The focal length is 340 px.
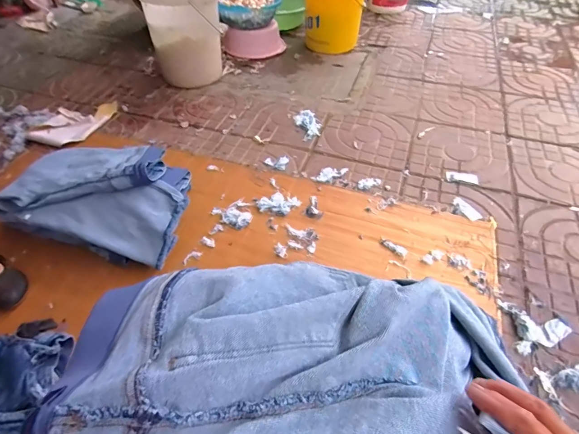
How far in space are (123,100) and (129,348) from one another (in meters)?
1.578

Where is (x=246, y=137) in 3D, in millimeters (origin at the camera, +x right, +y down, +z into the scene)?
(-163, -299, 1259)

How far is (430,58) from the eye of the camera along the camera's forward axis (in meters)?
1.701

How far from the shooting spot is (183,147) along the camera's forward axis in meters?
1.239

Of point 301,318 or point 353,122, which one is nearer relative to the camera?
point 301,318

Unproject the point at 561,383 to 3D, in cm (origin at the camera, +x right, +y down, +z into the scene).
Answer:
(51.5, 31.7, 65.5)

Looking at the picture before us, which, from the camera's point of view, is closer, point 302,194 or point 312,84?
point 302,194

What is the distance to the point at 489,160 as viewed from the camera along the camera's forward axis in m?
1.117

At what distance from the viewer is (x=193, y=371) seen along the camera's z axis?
8.96 inches

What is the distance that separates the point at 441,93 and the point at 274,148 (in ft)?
2.562

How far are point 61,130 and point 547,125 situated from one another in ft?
6.332

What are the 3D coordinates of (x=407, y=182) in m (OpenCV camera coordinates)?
(0.363, -0.108, 1.054)

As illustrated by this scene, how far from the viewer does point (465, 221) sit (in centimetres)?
93.4

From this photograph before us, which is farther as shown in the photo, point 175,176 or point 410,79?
point 410,79

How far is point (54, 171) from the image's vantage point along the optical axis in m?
0.993

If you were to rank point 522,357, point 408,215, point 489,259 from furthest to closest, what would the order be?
point 408,215
point 489,259
point 522,357

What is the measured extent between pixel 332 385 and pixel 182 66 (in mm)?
1618

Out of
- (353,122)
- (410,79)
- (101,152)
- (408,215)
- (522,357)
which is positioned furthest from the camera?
(410,79)

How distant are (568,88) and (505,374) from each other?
1621 millimetres

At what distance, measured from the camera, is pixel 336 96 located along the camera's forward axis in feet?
4.830

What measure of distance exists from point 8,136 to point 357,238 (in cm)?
165.2

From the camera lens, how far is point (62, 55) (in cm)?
218.2

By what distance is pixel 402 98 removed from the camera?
139.7 cm
